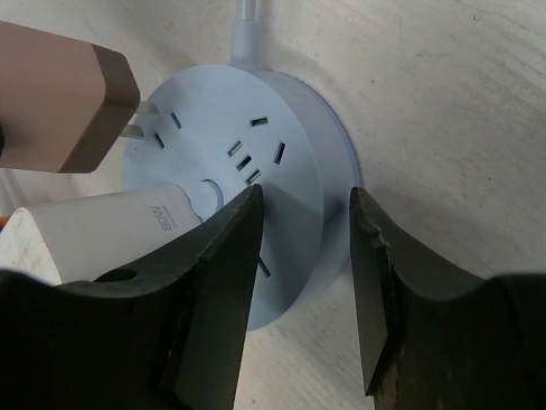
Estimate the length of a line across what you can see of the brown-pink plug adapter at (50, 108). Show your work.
Actual size ≈ 4.3 cm
Edges: (48, 171), (54, 35)
Apparent size = √((54 - 48)² + (171 - 35)²) = 136 px
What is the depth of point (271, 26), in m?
0.181
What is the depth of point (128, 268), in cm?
8.1
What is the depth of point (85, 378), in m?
0.045
